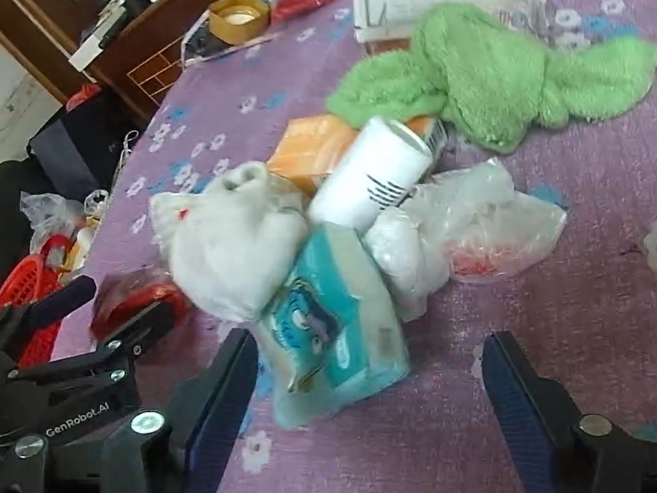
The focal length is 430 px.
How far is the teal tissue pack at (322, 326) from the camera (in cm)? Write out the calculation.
True span ≈ 5.4 cm
Endpoints: (300, 253), (347, 404)
Span in pixels = sqrt((347 - 300)^2 + (404 - 253)^2) = 158 px
Distance from the camera = focal length * true span / span in pixels = 430 * 5.4 / 158 = 14.7 cm
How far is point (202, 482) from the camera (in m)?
0.068
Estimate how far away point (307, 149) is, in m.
0.240
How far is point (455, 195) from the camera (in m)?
0.158
